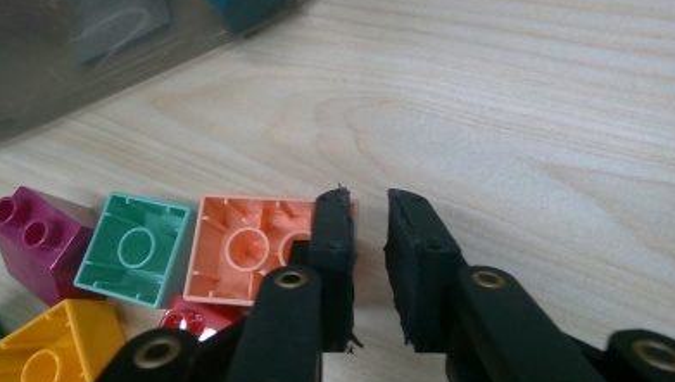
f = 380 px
Operator: Which has the lower depth value, the spot at 213,189 or the spot at 480,218?
Robot: The spot at 480,218.
Operator: Now determine: the spot at 171,192 or the spot at 555,180, which is farther from the camera?
Robot: The spot at 171,192.
Operator: Can you estimate how far the spot at 213,189 is from the spot at 575,222? (in inches)
Robot: About 5.0 inches.
Operator: Any idea how far the spot at 306,177 is from the spot at 480,218? (in inches)
Robot: About 2.5 inches.
Operator: Range to the spot at 380,227? (in inches)
Robot: About 5.1 inches.
Operator: The spot at 306,177 is how far from the camera? (in inches)
Robot: About 5.5 inches.
Operator: Judge whether the spot at 575,222 lies more than 5.8 inches away from the camera.
Robot: No.
